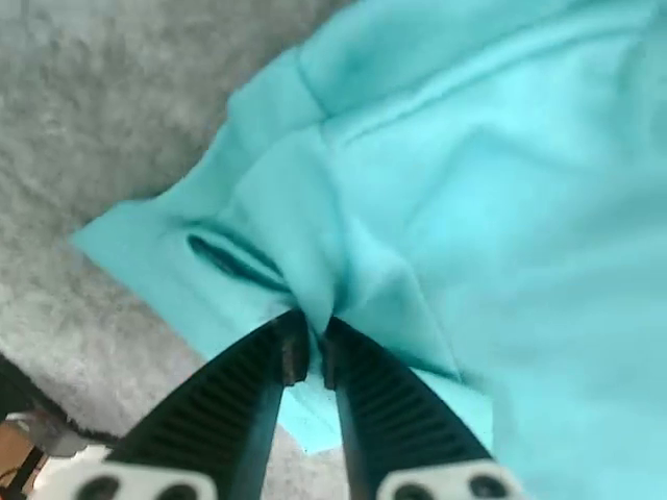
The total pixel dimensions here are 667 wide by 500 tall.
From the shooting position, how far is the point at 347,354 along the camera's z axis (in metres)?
0.115

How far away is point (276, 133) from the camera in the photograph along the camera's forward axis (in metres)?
0.097

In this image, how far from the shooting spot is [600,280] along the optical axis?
11.5cm

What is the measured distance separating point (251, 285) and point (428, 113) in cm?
6.5

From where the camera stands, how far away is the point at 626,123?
9.0 centimetres

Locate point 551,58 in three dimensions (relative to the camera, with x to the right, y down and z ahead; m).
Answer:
(0.037, -0.034, 0.084)

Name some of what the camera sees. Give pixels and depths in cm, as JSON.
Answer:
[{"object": "teal shirt", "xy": [490, 177], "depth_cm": 9.8}]

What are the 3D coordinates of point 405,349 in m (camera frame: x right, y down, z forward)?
(0.018, 0.028, 0.135)

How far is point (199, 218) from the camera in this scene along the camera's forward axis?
116mm

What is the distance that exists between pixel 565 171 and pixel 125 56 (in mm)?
93

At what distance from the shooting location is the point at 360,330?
0.132m

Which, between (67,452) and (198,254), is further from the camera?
(67,452)

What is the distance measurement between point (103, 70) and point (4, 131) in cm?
3.6

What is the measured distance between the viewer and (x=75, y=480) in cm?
7.1

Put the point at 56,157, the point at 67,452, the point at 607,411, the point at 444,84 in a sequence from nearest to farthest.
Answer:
the point at 444,84, the point at 56,157, the point at 607,411, the point at 67,452

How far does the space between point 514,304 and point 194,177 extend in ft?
0.277

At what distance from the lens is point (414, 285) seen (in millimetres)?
119

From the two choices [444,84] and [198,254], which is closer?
[444,84]
